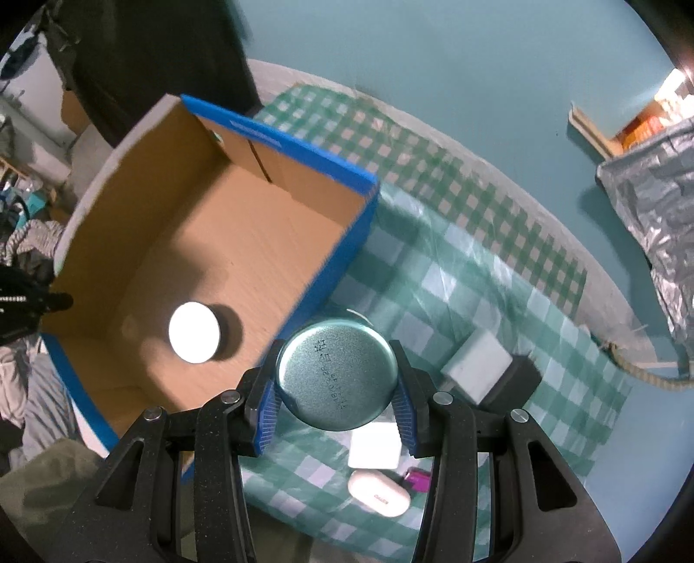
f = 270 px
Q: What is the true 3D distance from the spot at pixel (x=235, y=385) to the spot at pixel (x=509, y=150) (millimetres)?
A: 742 millimetres
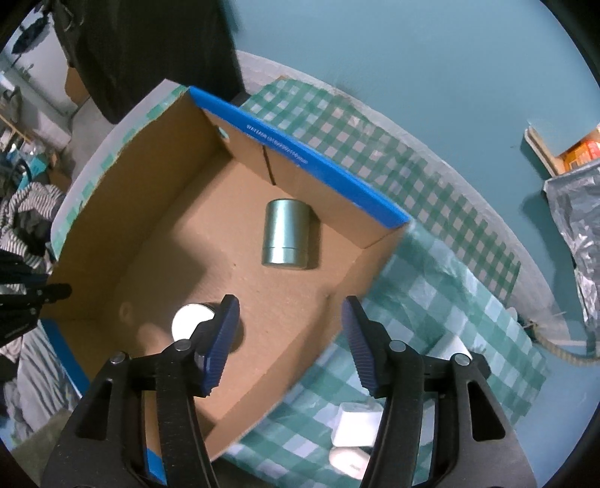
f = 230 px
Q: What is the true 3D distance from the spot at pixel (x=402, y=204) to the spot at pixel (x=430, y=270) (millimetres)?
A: 411 millimetres
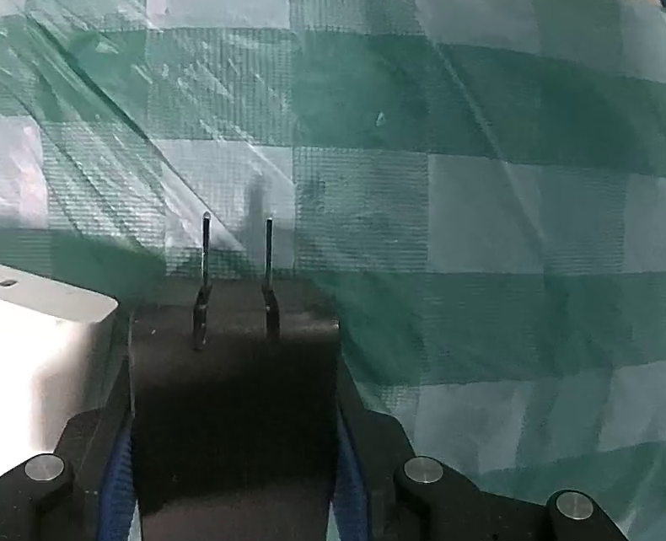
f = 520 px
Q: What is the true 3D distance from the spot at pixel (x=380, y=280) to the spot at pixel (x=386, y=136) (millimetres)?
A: 36 millimetres
